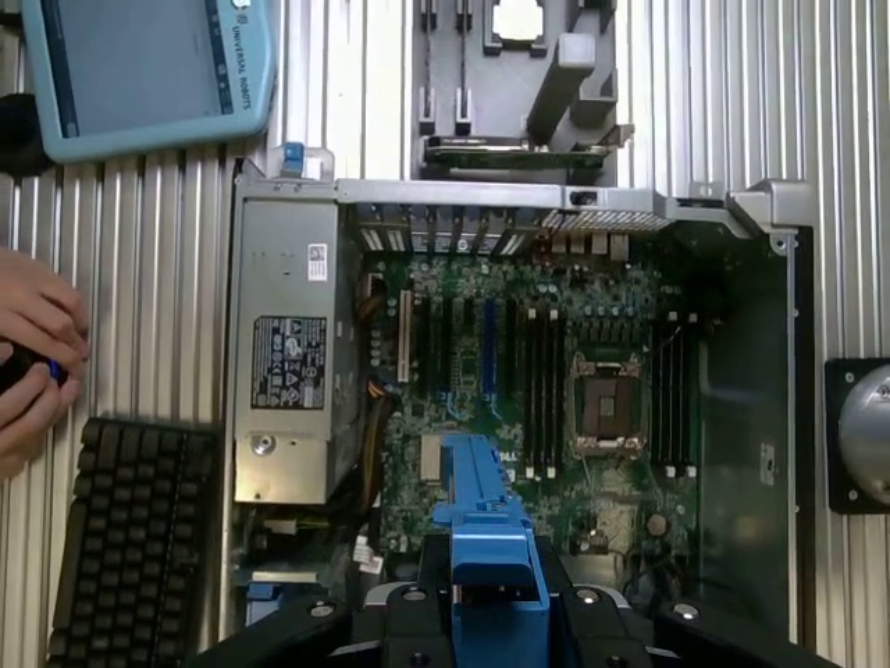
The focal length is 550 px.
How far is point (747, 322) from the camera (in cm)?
45.2
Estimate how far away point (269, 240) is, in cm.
38.0
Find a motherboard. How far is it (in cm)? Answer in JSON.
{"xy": [556, 377], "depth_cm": 52.8}
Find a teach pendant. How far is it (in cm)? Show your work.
Location: (138, 71)
Endpoints: (34, 81), (271, 81)
Size in the image = 271 - 34 = 237 px
True size ~ 22.7 cm
Depth = focal length * true size / size in the image = 550 * 22.7 / 237 = 52.7 cm
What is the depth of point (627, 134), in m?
0.436
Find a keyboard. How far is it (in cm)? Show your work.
Location: (132, 543)
Endpoints: (65, 537), (205, 558)
Size in the image = sqrt((205 - 65)**2 + (558 - 537)**2) = 142 px
True size ~ 12.5 cm
Depth = focal length * true size / size in the image = 550 * 12.5 / 142 = 48.4 cm
